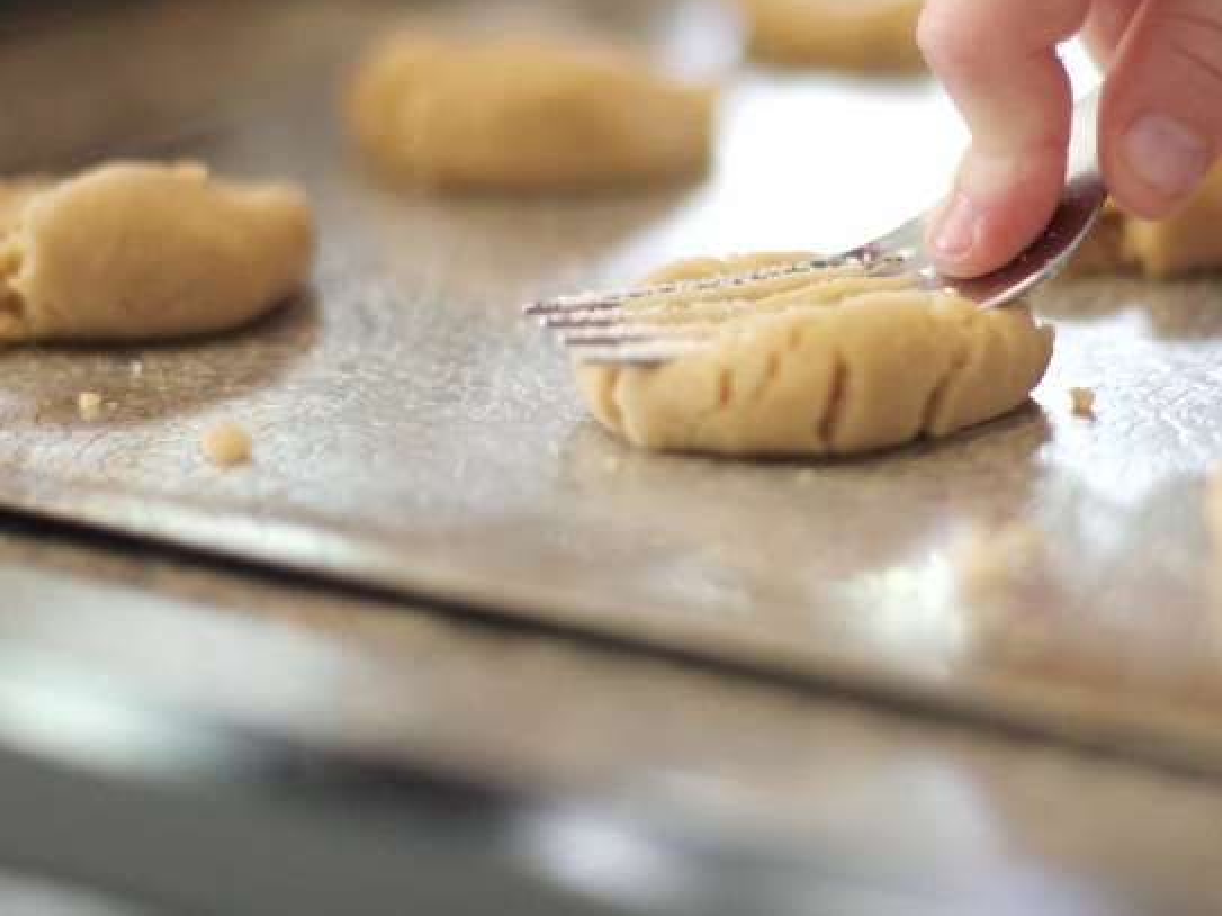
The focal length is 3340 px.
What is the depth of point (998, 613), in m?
0.352
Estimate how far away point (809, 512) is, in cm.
38.0
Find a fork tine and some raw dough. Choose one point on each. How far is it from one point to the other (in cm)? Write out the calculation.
Fork tine: pixel (680, 284), depth ≈ 41.7 cm
Raw dough: pixel (824, 367), depth ≈ 39.1 cm
Offset across the image ≈ 2.0 cm
Depth offset = 41.7 − 39.1 = 2.6 cm
Distance = √(offset across the image² + depth offset²) = √(2.0² + 2.6²) = 3.3 cm
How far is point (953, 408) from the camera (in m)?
0.400
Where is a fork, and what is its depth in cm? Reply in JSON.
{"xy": [874, 259], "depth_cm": 42.4}
